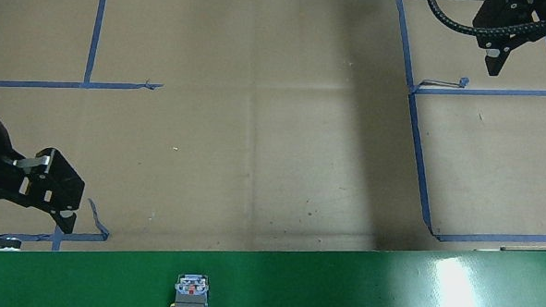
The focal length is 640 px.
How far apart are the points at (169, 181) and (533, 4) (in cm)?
55.6
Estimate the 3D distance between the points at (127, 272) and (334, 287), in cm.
24.3
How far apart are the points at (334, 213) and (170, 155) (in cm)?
24.5
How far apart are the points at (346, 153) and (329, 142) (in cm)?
2.9
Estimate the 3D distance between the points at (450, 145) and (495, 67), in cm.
37.6
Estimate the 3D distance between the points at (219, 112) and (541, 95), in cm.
49.4
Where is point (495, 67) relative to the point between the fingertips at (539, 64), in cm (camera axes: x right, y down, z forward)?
-4.7, 0.5, -2.0
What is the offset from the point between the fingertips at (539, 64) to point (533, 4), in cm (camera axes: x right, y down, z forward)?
-3.8, -3.7, -8.8
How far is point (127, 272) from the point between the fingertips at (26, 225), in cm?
15.6
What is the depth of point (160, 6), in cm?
104.3
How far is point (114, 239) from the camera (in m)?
0.844
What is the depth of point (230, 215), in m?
0.868
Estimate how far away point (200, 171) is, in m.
0.901
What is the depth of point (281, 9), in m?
1.051
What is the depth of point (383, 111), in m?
0.958
